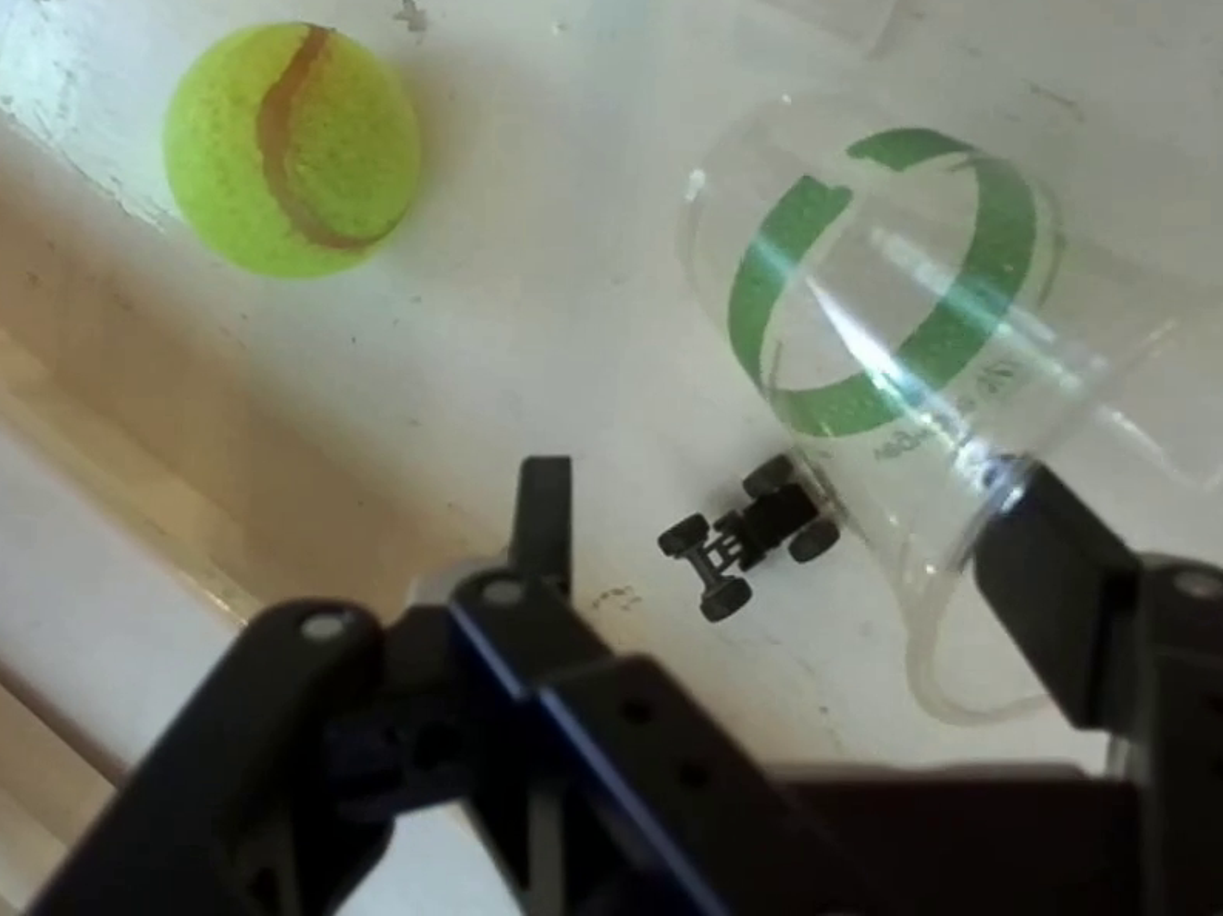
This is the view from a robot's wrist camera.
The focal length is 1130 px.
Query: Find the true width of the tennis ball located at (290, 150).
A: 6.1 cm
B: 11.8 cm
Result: A
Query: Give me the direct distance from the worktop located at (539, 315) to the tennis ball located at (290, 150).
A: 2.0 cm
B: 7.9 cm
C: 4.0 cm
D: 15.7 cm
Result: B
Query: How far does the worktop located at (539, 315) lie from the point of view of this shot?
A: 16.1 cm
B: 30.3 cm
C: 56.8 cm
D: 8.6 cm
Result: B
